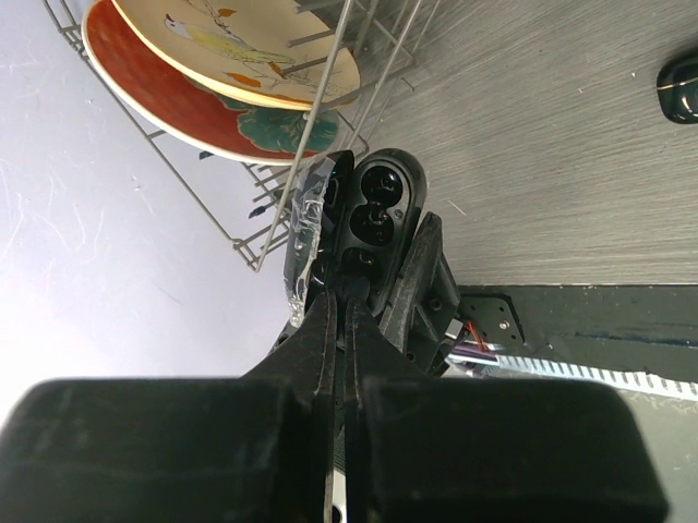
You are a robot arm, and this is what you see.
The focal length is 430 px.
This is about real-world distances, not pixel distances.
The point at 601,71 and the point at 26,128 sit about 64.4 cm from each other.
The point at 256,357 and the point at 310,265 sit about 62.5 cm from each other.
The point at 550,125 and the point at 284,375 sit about 34.0 cm from each other.
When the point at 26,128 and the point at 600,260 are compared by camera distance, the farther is the point at 26,128.
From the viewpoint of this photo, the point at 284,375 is 8.3 cm away.
